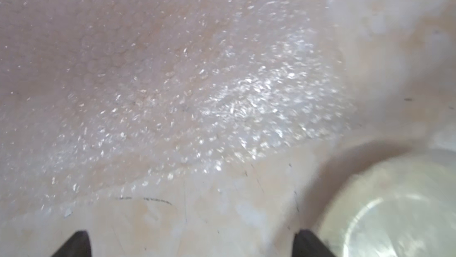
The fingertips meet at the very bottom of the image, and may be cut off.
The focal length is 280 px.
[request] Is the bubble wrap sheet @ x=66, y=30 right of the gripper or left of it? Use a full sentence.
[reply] With respect to the fingers, the bubble wrap sheet is located on the left.
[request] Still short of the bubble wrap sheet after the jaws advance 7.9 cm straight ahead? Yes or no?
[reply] Yes.
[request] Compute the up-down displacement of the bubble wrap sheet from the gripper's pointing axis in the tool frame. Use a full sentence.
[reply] Measured in the wrist cam image, the bubble wrap sheet's vertical distance from the end effector's aim line is 2.1 cm up.
